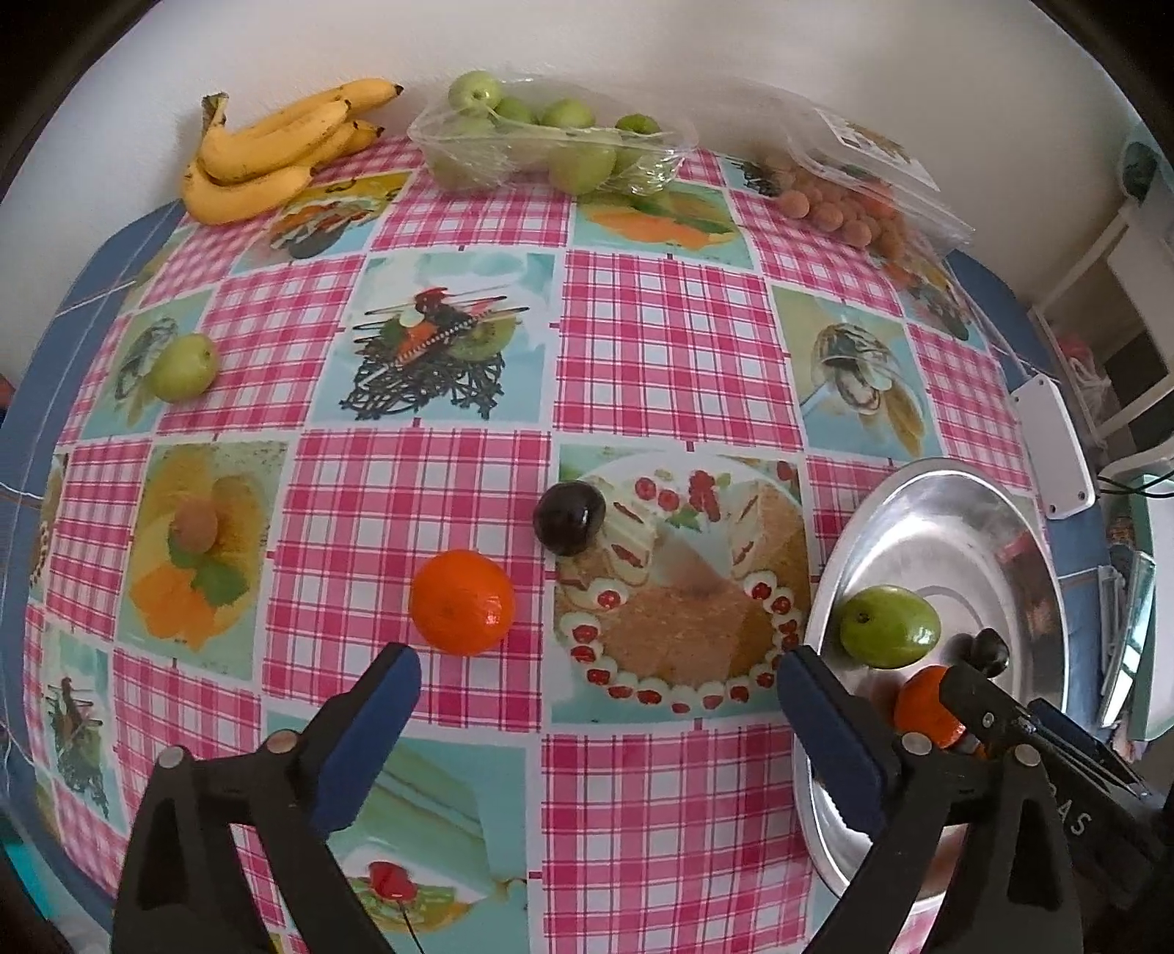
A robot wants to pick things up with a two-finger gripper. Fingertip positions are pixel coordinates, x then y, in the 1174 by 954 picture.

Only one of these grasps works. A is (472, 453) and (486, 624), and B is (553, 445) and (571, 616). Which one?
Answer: B

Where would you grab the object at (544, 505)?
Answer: [[507, 515], [627, 536]]

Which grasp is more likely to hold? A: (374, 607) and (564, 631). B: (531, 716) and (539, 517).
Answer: A

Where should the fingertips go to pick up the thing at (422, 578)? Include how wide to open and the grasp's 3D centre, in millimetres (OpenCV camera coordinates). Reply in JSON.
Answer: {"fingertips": [[427, 674], [507, 542]], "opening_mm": 58, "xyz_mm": [-47, 34, 159]}

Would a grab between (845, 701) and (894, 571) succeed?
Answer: Yes

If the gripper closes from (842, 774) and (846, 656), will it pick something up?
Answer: No

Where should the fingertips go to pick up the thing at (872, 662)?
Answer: [[874, 692], [875, 571]]

